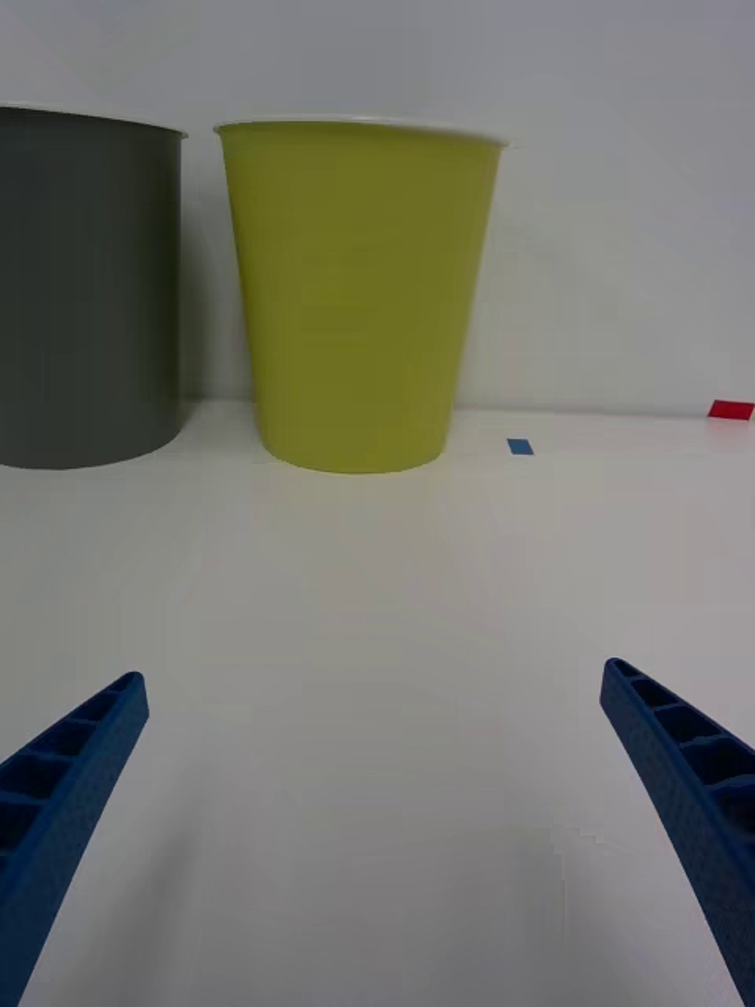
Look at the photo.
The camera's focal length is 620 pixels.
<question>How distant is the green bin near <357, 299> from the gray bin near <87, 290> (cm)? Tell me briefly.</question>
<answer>Approximately 17.8cm.</answer>
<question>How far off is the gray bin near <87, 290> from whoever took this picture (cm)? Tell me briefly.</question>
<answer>Estimated at 40.2cm.</answer>
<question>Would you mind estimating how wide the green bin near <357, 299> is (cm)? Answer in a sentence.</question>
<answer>My estimate is 16.9cm.</answer>
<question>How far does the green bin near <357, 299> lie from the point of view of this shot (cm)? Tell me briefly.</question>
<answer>40.5cm from the camera.</answer>
